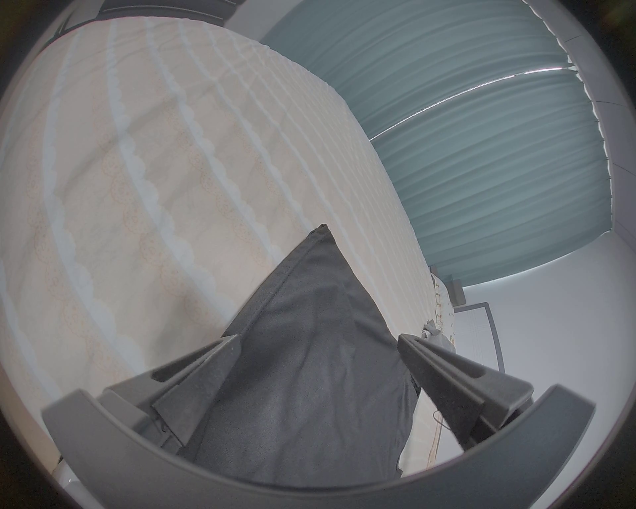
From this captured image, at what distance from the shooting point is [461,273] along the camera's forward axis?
4.790 ft

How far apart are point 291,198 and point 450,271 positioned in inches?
75.67

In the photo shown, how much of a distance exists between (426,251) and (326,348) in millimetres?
1709

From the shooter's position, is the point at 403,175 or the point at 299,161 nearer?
the point at 299,161

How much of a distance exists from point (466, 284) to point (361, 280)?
77.18 inches

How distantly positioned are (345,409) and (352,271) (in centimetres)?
21.4

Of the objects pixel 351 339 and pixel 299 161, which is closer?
pixel 351 339

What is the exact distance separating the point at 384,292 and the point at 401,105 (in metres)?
1.45

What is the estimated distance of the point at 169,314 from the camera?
0.310 ft

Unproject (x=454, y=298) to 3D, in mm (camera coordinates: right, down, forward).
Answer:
(1322, 428, 1360)

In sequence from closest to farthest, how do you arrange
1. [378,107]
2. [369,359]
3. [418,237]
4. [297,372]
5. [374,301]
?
1. [297,372]
2. [369,359]
3. [374,301]
4. [378,107]
5. [418,237]

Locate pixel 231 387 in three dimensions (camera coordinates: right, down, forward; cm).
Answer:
(-6.7, 10.3, 10.4)

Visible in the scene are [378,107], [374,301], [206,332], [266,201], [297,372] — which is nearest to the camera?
[206,332]

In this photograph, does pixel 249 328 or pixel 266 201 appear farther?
pixel 266 201

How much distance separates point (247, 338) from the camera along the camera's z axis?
130mm

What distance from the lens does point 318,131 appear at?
370 millimetres

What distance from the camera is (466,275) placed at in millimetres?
1442

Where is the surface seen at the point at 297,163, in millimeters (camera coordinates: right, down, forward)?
(-32, -149, 261)

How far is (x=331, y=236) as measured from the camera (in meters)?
0.25

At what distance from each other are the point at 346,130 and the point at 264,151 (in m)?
0.57

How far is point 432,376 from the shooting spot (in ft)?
0.18

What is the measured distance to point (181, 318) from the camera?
100 millimetres

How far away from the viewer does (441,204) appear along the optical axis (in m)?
1.24
